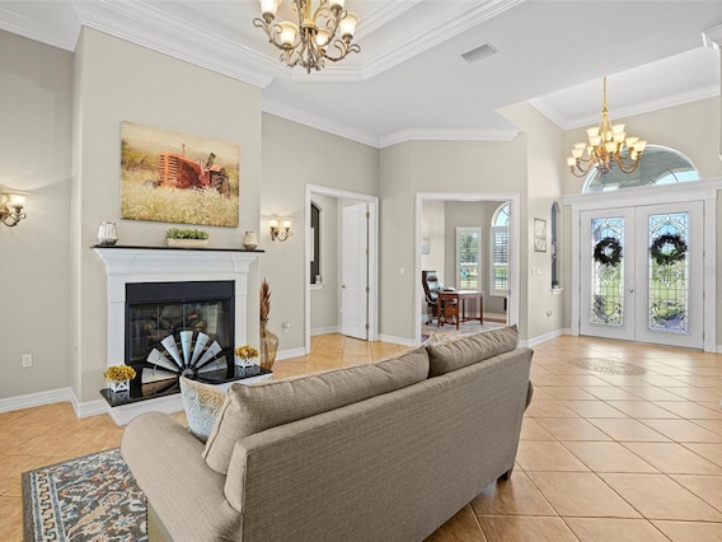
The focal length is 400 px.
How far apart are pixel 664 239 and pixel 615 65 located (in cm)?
347

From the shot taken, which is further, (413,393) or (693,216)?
(693,216)

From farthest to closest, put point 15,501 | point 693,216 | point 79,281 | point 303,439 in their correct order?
1. point 693,216
2. point 79,281
3. point 15,501
4. point 303,439

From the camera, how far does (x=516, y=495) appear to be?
225cm

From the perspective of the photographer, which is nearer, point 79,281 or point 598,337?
point 79,281

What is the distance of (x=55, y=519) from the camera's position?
1.91 meters

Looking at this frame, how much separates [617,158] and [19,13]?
272 inches

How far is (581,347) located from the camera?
6309mm

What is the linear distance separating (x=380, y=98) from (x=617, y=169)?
4627 millimetres

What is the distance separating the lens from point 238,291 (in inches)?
159

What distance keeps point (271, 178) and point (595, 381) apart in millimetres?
4523

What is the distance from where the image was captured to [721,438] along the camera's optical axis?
121 inches

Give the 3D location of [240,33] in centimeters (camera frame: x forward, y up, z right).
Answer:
(381, 230, -117)

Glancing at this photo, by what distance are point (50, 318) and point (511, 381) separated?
3.87 metres

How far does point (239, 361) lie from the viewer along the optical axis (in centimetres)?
393

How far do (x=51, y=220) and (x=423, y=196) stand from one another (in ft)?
15.6

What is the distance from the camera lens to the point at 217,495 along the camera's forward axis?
1.13 meters

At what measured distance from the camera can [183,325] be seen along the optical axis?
12.1ft

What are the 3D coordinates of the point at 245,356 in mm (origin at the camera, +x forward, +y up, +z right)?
(3908, -852, -1149)

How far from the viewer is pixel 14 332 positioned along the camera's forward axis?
3.31m

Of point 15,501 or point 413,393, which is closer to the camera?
point 413,393

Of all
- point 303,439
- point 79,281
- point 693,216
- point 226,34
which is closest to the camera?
point 303,439

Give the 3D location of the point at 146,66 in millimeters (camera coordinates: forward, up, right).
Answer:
(3490, 1833, -1928)
